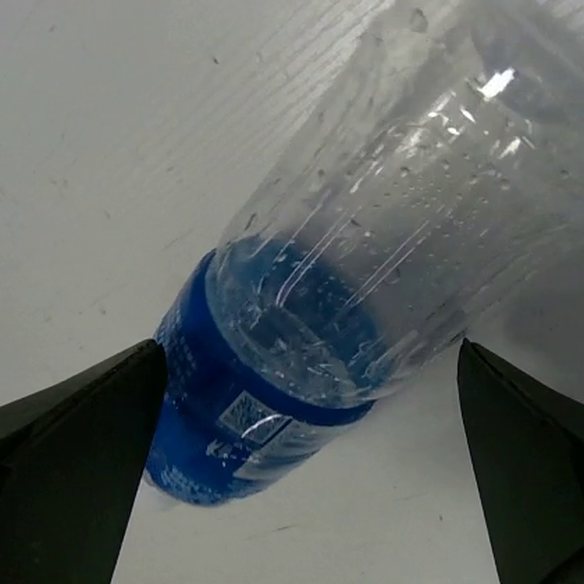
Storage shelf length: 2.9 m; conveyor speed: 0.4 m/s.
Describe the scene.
A clear plastic bottle with a blue label and droplets inside is seen up close against a pale surface. Two dark gripper fingers reach in from the lower left and lower right, on either side of it.

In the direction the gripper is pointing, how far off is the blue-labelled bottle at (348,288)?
0.018 metres

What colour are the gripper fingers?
The gripper fingers are black.

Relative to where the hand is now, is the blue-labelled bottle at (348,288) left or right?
right

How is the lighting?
Rather dim, with some bright glare

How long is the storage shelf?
2.9 m

